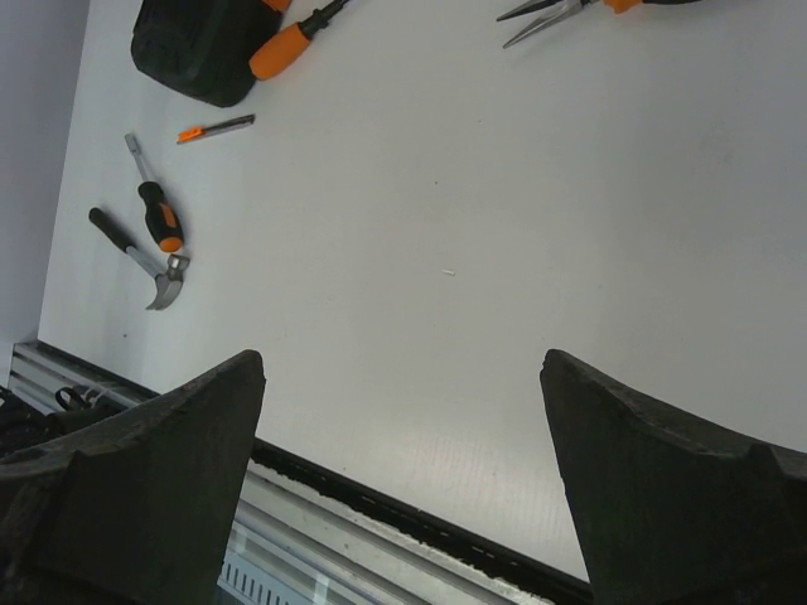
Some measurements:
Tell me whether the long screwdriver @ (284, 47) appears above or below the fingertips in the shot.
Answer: In the shot, the long screwdriver @ (284, 47) is above the fingertips.
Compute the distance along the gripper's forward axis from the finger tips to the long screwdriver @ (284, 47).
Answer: Still 387 mm.
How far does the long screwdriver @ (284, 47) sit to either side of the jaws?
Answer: That's 109 mm to the left.
